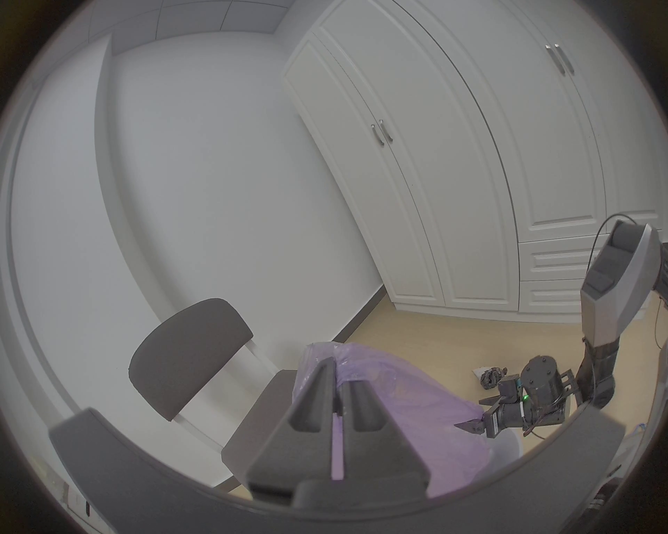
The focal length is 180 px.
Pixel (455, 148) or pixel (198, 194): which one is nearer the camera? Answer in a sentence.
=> From the camera's viewpoint, the closer of pixel (455, 148) and pixel (198, 194) is pixel (455, 148).
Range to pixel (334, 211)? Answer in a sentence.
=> The distance from the camera to pixel (334, 211) is 1.243 metres.
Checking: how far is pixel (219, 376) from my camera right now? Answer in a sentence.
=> From where the picture was taken, pixel (219, 376) is about 0.703 metres away.
